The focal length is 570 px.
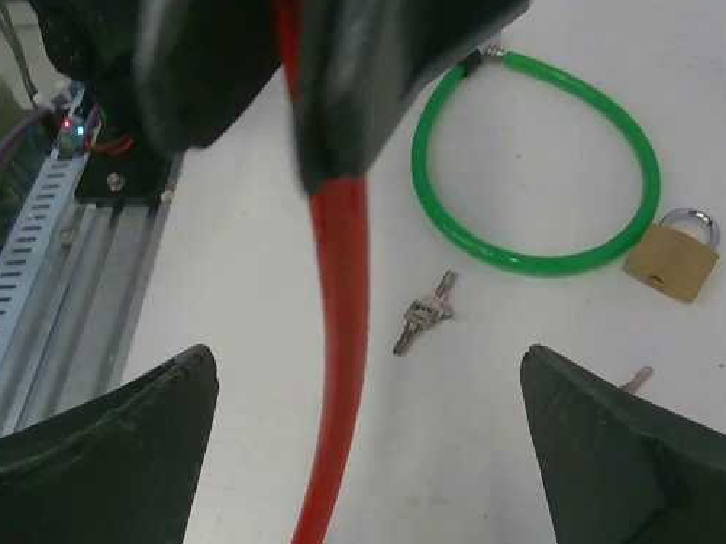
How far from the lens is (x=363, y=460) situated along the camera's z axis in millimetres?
323

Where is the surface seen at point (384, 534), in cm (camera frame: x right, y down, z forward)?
(1.2, 14.3, 30.0)

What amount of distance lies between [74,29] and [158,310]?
7.73 inches

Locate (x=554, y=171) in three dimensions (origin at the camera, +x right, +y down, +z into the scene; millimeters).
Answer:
(146, -77, 430)

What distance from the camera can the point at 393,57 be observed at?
0.07 metres

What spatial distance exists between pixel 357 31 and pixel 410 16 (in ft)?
0.04

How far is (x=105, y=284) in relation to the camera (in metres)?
0.41

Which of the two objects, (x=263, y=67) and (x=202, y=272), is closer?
(x=263, y=67)

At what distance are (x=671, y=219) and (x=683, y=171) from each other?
53 mm

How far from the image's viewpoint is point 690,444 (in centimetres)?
8.1

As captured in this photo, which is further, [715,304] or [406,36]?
[715,304]

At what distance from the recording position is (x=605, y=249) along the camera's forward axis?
1.239 feet

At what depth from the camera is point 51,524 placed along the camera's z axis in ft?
0.24

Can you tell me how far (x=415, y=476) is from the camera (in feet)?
1.03

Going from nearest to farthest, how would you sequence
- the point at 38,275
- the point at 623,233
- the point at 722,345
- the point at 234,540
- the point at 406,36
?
the point at 406,36 → the point at 234,540 → the point at 722,345 → the point at 623,233 → the point at 38,275

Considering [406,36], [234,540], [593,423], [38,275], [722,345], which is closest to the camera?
[406,36]

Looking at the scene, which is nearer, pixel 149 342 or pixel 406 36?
pixel 406 36

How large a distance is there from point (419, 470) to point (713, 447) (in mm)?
254

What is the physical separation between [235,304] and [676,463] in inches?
13.46

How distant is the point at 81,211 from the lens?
453 millimetres

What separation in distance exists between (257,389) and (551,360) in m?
0.26

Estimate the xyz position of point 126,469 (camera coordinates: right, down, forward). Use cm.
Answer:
(-4.0, 3.4, 9.5)

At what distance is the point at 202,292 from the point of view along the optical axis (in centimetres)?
39.8
